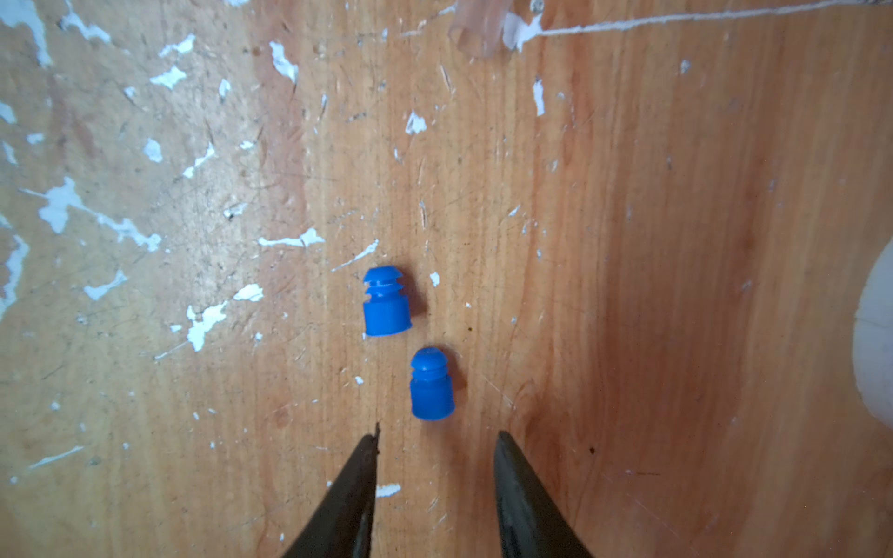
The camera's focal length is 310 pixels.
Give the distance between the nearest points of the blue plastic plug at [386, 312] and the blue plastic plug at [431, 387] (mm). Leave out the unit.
12

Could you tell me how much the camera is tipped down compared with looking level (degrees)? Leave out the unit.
76

